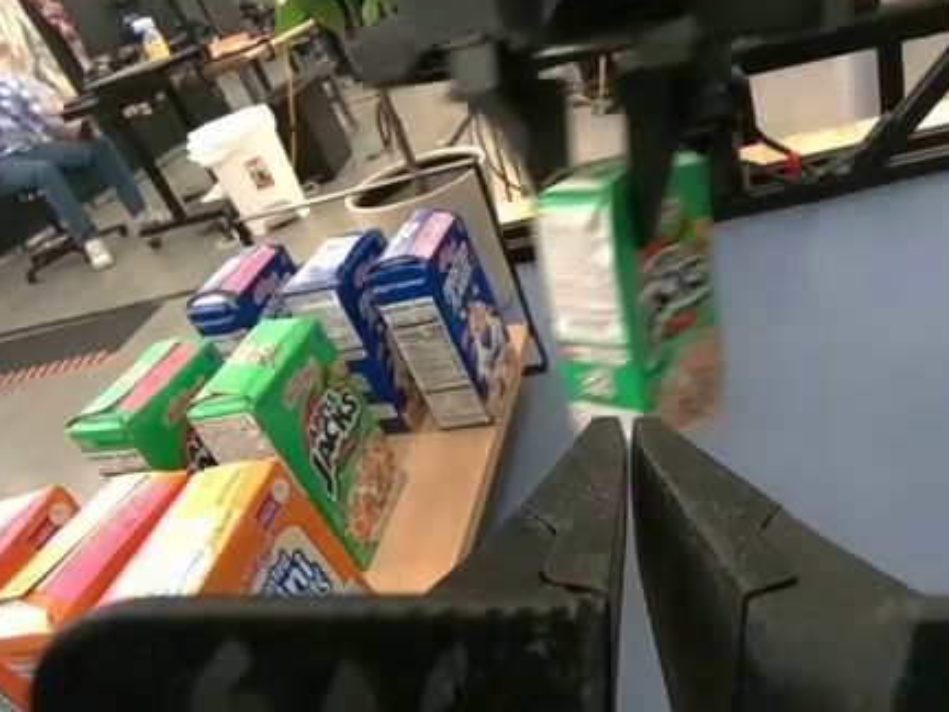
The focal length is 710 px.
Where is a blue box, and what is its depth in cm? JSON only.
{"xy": [431, 286], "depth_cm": 40.5}
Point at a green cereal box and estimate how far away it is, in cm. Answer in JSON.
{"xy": [635, 328], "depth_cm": 28.1}
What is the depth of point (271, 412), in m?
0.34
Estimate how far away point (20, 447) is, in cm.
250.6
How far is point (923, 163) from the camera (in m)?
0.65
